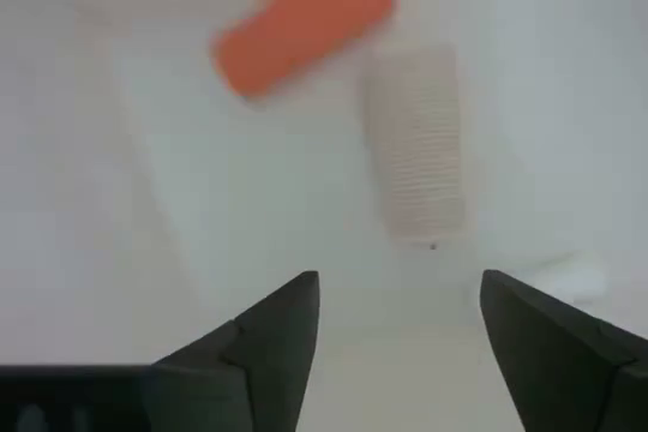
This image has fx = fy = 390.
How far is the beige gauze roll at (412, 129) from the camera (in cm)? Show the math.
True size ≈ 11.8 cm
Edges: (406, 53), (421, 241)
Size in pixels = √((421 - 406)² + (241 - 53)²) = 189 px
Distance from the camera = focal length · true size / size in pixels = 390 · 11.8 / 189 = 24.3 cm
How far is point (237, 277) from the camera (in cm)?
27.1
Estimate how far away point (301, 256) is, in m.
0.266
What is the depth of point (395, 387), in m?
0.229
